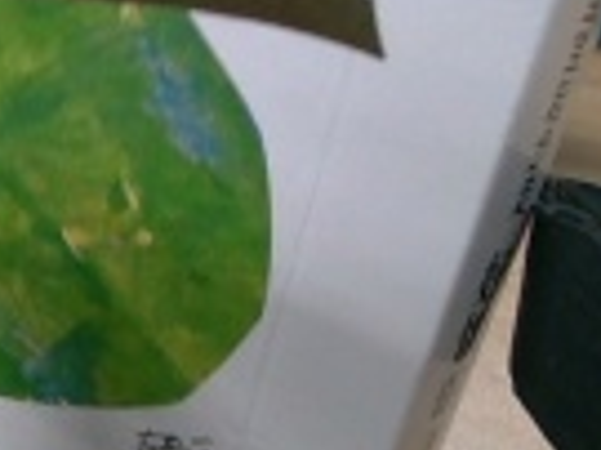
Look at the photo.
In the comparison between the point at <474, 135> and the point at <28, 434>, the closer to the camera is the point at <474, 135>.
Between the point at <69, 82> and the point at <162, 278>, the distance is 2 cm.
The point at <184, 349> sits 9 cm from the camera.
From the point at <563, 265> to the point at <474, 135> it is 2 cm.
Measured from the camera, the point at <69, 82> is 9 cm away.
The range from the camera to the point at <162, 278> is 9 cm.
